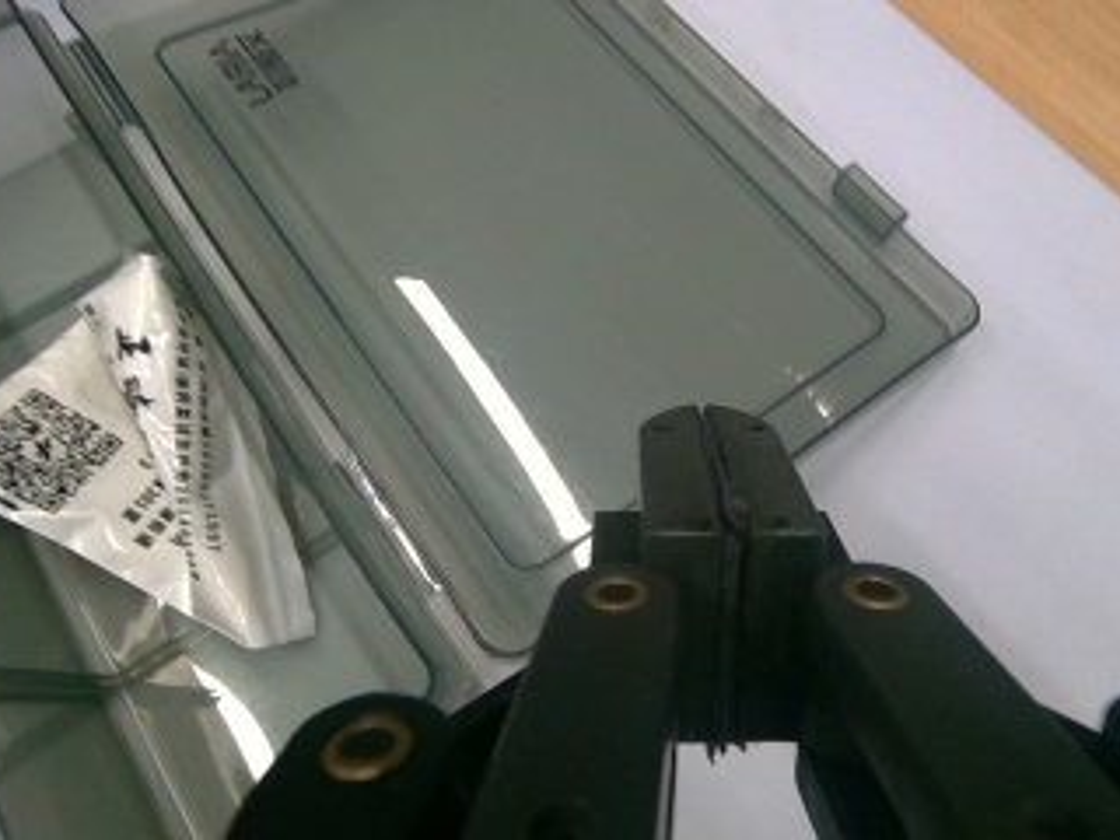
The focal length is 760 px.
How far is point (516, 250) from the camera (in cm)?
19.7
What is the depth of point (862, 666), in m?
0.061
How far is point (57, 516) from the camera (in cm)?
15.5
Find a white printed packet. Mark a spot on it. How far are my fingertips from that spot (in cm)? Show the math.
Where the fingertips would meet: pixel (696, 464), depth ≈ 11.2 cm
White printed packet: pixel (103, 449), depth ≈ 16.3 cm
Forward = object depth - fingertip depth = 16.3 - 11.2 = 5.1 cm
Right of the fingertips ≈ -12.4 cm
Down from the fingertips ≈ 0.0 cm
Total distance = √(forward² + right² + down²) = √(5.1² + (-12.4)² + 0.0²) = 13.4 cm
